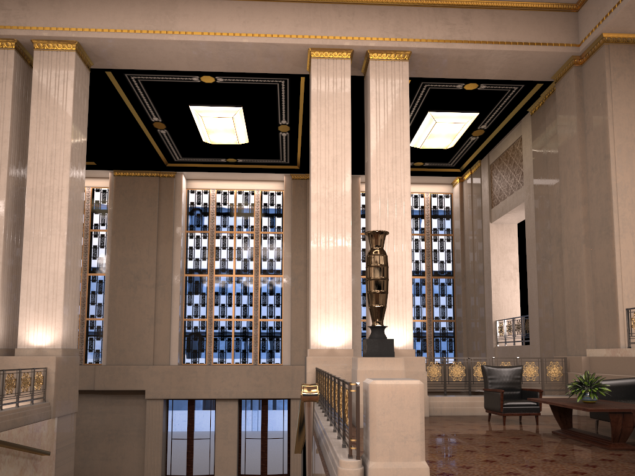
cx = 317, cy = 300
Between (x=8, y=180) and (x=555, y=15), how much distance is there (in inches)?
392

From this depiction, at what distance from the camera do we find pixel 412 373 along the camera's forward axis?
8.87 m

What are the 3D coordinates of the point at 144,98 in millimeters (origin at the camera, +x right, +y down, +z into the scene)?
(-3730, -4374, 11799)

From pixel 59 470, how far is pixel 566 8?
38.6 feet

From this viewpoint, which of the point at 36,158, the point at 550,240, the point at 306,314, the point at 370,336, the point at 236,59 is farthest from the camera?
the point at 306,314

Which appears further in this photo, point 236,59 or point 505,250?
point 505,250

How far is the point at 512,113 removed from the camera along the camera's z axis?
1246 centimetres

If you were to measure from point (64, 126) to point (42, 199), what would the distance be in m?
1.31

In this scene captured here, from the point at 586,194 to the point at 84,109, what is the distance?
907 cm

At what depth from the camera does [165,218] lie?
1598cm

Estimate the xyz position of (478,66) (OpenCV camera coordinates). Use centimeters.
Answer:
(300, -437, 1019)

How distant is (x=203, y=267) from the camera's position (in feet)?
54.2

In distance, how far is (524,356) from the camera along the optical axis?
12.3 metres

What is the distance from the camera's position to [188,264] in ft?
54.2

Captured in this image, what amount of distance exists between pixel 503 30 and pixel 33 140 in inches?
329

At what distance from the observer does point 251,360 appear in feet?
53.5

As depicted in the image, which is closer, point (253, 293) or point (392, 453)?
point (392, 453)

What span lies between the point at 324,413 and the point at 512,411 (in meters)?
2.79

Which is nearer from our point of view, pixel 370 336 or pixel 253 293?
pixel 370 336

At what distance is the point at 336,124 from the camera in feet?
31.2

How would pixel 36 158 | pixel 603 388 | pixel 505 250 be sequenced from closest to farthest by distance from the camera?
pixel 603 388
pixel 36 158
pixel 505 250

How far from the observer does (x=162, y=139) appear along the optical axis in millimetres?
14036

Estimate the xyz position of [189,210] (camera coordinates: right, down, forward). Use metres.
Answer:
(-3.91, -2.76, 16.67)
